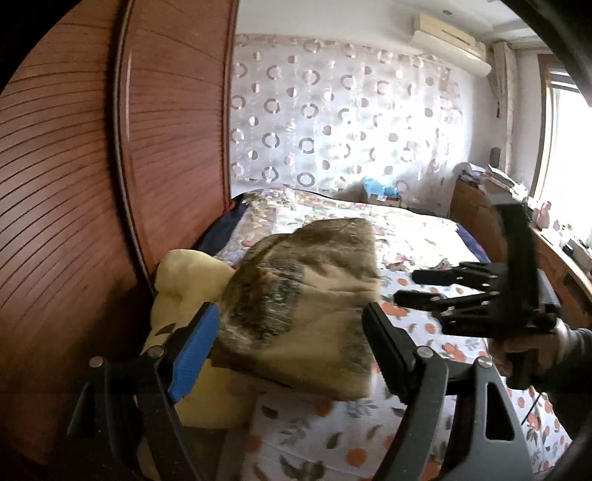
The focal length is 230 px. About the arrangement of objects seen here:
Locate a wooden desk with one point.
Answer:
[555,259]

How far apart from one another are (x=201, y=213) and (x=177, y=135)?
0.36m

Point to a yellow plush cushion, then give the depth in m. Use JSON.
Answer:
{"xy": [185, 274], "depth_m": 0.375}

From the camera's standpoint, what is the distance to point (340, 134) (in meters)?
1.71

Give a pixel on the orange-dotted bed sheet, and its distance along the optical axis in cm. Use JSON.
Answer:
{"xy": [333, 437], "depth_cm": 14.5}

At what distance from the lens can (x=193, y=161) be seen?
2.436 ft

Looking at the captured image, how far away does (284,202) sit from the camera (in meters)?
1.19

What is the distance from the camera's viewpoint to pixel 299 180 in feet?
6.35

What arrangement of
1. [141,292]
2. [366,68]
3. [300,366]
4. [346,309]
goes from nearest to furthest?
[300,366] < [346,309] < [141,292] < [366,68]

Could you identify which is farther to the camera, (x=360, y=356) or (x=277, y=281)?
(x=277, y=281)

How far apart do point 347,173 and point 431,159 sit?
2.697 ft

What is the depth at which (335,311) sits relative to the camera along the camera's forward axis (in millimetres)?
194

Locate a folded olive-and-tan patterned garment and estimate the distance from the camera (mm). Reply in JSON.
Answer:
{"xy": [307, 296], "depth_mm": 210}

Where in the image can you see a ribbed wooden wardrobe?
(93,185)

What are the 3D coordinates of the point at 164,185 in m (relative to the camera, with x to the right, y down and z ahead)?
(-0.375, -0.191, 0.592)

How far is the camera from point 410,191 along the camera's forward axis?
1872 millimetres

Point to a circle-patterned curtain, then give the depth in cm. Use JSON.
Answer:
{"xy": [333, 122], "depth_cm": 165.4}

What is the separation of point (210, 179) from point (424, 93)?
1.89 m

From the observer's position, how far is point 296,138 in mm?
1754

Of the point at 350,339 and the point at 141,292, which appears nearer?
the point at 350,339

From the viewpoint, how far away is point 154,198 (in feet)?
1.81

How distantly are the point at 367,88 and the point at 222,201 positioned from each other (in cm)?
149.5

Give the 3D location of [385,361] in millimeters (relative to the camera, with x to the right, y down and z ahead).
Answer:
(39, 46, 80)
